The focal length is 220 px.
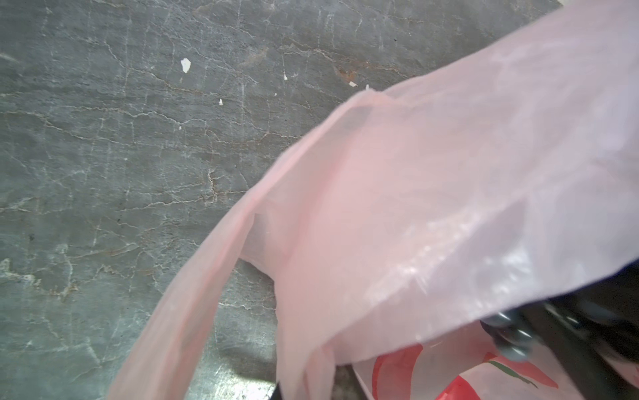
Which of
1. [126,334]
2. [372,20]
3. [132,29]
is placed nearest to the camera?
[126,334]

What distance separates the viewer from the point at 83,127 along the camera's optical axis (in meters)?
0.139

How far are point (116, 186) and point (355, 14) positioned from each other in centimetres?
23.0

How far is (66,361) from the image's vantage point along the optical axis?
0.121 metres

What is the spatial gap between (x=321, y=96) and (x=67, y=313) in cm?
20.7

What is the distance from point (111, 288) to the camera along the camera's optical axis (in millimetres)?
131

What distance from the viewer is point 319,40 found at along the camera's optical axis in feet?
0.633

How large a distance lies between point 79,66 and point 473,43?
346 millimetres

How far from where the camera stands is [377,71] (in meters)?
0.204

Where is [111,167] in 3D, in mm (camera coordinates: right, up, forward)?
(-130, 14, 140)

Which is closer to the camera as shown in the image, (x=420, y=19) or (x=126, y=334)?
(x=126, y=334)

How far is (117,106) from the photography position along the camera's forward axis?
146 mm

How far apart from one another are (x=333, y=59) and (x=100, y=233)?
7.99 inches

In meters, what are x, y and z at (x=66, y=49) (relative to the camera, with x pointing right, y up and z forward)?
(-0.162, 0.085, 0.143)

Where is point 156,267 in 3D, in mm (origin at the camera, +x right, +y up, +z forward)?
(-101, -44, 138)

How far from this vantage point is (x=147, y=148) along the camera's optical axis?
0.147 meters

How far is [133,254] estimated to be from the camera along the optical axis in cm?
13.6

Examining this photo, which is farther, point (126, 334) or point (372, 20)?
point (372, 20)

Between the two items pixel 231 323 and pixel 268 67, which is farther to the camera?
pixel 268 67

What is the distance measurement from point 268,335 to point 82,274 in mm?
114

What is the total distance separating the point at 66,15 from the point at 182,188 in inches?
5.10

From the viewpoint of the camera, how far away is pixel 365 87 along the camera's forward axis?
7.78 inches

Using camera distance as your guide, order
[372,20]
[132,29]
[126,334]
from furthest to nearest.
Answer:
[372,20], [132,29], [126,334]
